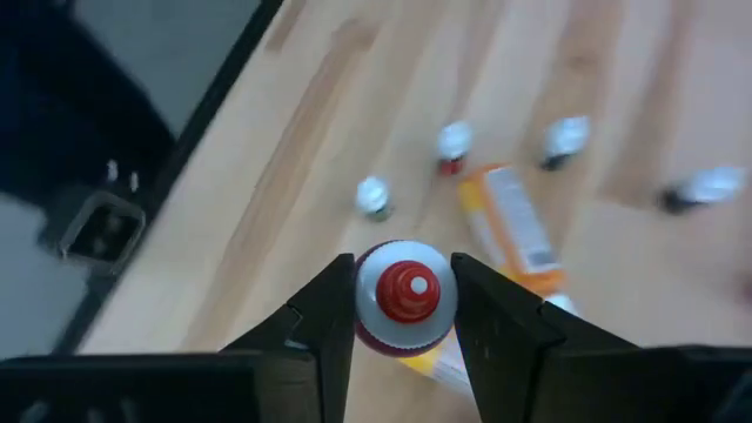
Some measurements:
A guess about which side of the small white-capped bottle at <568, 135> the white cap at <455, 135> is on turned out incorrect. Which side was guessed, right or left?
A. right
B. left
-> A. right
If the image were flipped horizontally, which would be further left, the white cap at <455, 135> or the small white-capped bottle at <568, 135>?
A. the small white-capped bottle
B. the white cap
-> A. the small white-capped bottle
